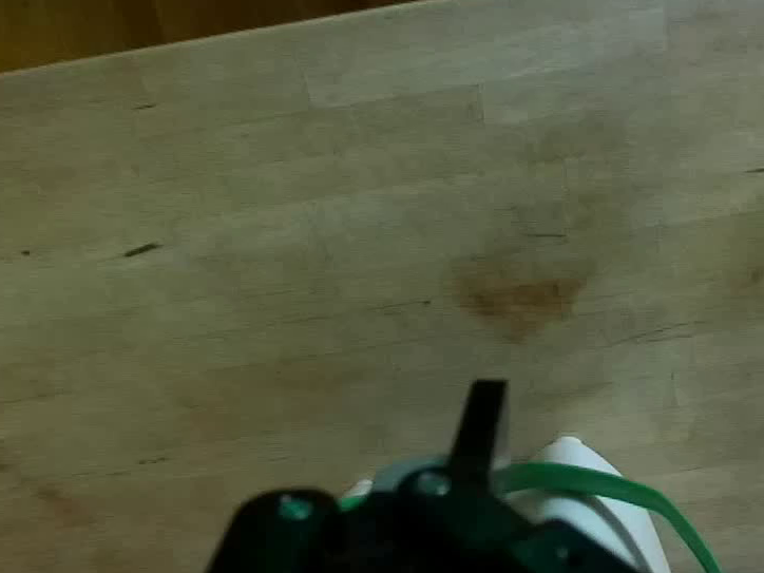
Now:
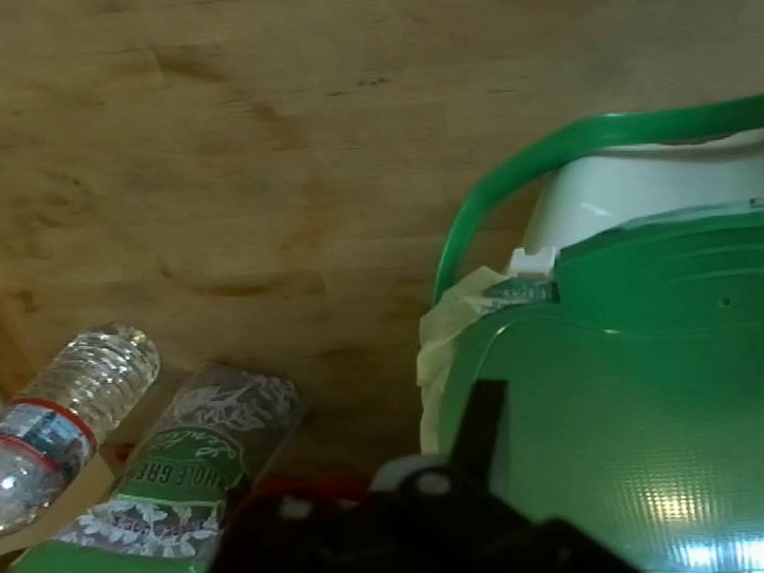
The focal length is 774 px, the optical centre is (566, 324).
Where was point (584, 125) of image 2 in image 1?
hidden
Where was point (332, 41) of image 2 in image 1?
[111, 429]
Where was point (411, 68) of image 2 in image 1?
[188, 446]
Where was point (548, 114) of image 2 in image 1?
[325, 476]
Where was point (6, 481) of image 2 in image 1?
out of view
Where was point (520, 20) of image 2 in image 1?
[286, 399]
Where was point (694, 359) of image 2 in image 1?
out of view
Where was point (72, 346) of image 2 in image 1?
out of view
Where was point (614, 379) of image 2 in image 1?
out of view
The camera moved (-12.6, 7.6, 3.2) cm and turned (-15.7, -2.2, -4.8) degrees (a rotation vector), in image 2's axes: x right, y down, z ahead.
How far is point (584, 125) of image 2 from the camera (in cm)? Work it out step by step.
In image 1: hidden, so can't triangulate
Depth by eye ≈ 40.8 cm
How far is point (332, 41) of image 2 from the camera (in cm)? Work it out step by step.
In image 1: (111, 429)
Lens distortion: small
With the camera's turn undone = (111, 429) rotated by (15.7, 2.2, 4.8) degrees = (149, 179)
Disparity in x = 149 - 332 = -183 px
Pixels from centre = 149 - 566 = -417 px
Depth = (focal length * move right - pixels from centre * move ahead) / disparity = (774 * (-12.6) - (-417) * 3.2) / (-183) = (-9752.4 - (-1334.4)) / (-183) = -8418 / (-183) = 46.0 cm
